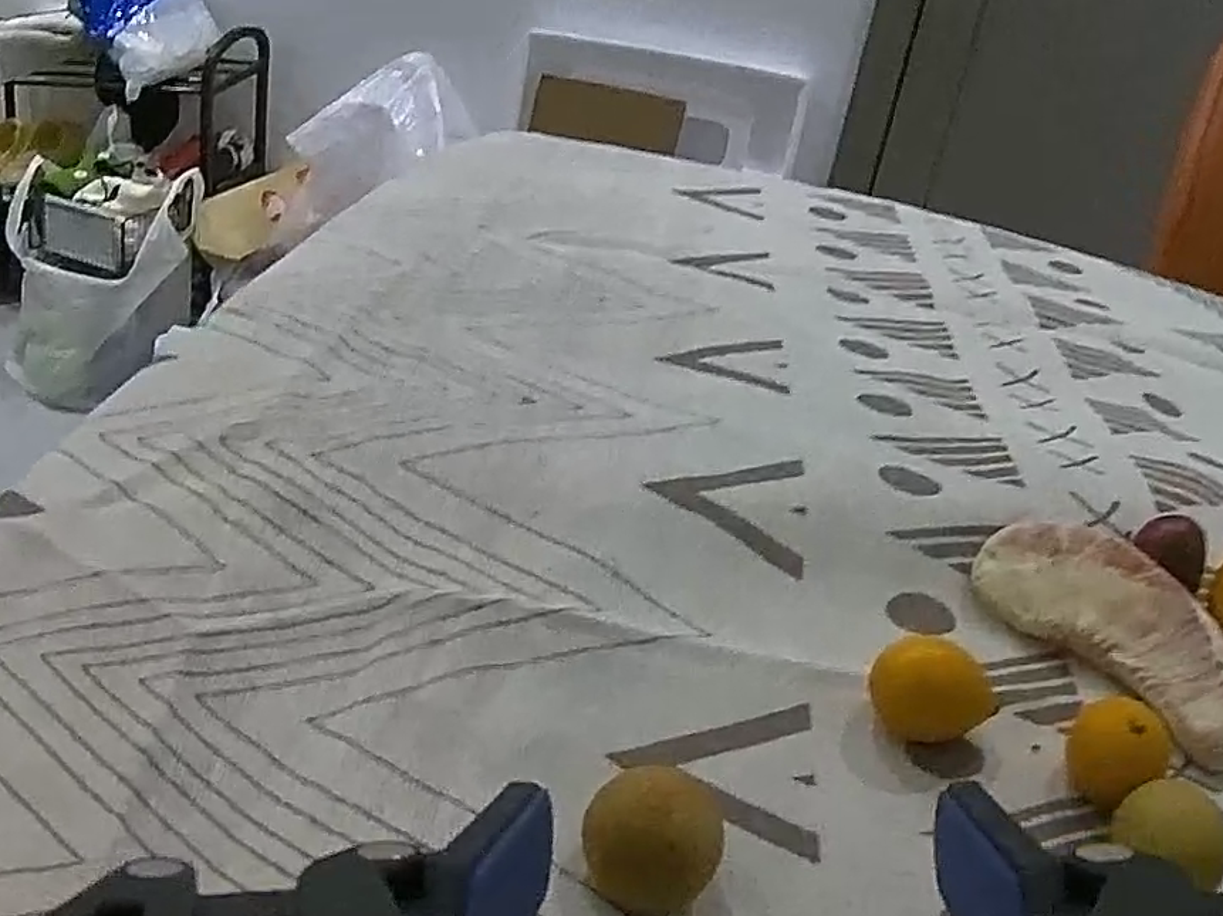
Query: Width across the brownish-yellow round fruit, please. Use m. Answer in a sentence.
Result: From the image, the width of the brownish-yellow round fruit is estimated at 0.025 m.
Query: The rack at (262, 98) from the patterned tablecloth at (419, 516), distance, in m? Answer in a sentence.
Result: The direct distance between the rack and the patterned tablecloth works out to 1.721 m.
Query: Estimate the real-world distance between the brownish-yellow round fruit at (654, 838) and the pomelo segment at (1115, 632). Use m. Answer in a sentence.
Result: The straight-line distance between the brownish-yellow round fruit and the pomelo segment is 0.144 m.
